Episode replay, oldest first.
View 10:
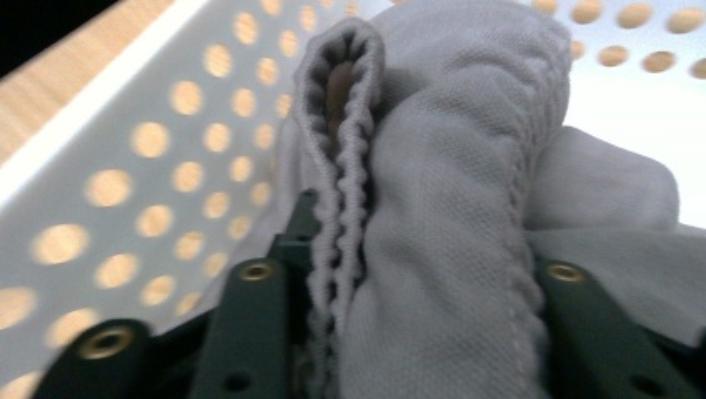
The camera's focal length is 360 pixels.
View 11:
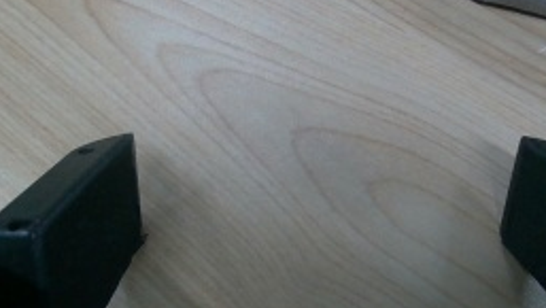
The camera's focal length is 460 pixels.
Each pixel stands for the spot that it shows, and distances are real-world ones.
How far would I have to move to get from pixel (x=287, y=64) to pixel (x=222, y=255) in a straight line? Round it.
5 cm.

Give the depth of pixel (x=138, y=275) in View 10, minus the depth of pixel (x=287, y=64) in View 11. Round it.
-3 cm.

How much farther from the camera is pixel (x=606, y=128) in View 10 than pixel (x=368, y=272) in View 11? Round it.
3 cm.

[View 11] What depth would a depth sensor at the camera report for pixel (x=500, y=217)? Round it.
11 cm.

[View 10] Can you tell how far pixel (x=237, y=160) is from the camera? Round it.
11 cm.

